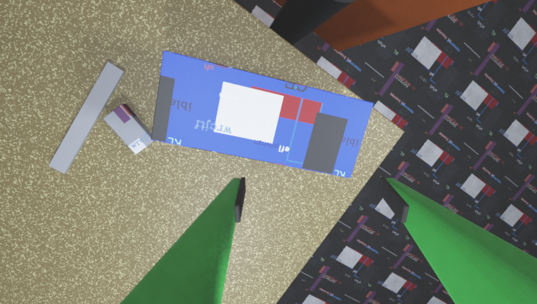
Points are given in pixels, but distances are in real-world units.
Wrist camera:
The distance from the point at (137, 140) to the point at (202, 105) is 169 millimeters.
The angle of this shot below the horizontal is 74 degrees.
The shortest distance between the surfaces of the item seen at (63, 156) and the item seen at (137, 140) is 10 millimeters.
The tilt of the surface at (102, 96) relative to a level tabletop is 0 degrees.
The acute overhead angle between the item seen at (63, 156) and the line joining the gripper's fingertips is 55 degrees.
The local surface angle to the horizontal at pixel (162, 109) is 0 degrees.
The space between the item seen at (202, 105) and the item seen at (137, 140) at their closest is 40 millimeters.
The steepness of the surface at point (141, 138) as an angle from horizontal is 0 degrees.
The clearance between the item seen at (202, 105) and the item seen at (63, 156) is 81 millimeters.
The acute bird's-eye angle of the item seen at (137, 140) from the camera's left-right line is 55 degrees.
